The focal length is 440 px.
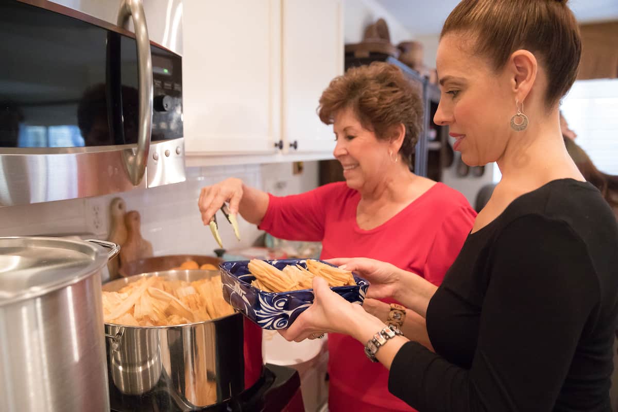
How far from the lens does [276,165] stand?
240 cm

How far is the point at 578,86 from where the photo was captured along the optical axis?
394 centimetres

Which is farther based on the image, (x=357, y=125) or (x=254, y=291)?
(x=357, y=125)

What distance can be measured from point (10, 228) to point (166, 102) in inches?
21.6

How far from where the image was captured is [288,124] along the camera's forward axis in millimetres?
1779

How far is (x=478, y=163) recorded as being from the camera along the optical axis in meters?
0.78

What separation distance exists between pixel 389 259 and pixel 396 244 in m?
0.05

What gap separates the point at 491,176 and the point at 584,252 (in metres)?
4.31

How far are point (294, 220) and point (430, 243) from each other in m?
0.53

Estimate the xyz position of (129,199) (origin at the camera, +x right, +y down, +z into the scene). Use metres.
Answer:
(-0.61, -0.02, 1.49)

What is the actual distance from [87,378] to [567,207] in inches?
24.9

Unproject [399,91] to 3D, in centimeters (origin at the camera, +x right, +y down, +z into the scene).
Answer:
(26, -33, 129)

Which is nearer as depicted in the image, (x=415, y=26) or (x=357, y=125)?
(x=357, y=125)

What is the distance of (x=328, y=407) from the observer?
1.40 m

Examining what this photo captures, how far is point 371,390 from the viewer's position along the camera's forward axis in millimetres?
1174

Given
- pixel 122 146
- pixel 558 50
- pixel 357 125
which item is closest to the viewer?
pixel 558 50

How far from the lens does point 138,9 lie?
0.74 meters

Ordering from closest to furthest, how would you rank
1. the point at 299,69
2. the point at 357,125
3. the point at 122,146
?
the point at 122,146 < the point at 357,125 < the point at 299,69

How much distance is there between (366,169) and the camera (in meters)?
1.30

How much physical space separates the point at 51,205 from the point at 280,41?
1000 mm

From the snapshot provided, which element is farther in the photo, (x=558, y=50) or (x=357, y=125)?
(x=357, y=125)

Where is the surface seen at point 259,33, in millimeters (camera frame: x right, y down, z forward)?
(-176, -611, 1562)

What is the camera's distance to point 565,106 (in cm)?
397
